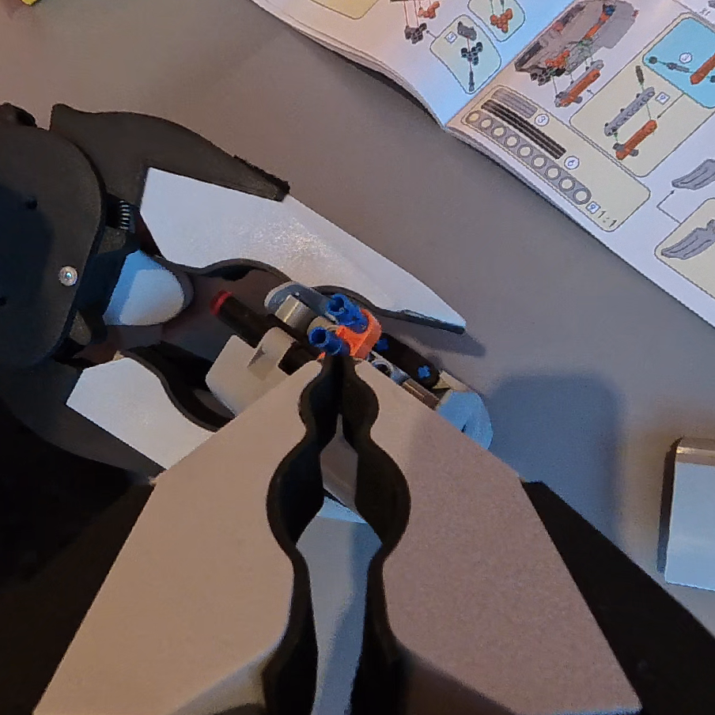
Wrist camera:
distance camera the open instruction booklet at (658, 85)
I'd estimate 0.29 m.

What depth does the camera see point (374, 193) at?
Approximately 0.32 m.

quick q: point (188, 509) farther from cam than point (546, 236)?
No

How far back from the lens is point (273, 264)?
The camera is 0.19 m from point (273, 264).

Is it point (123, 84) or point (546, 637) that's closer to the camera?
I'd say point (546, 637).

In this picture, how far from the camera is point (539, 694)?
Somewhere near 0.06 m.

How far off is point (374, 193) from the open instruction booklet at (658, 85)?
That's roughly 0.13 m.

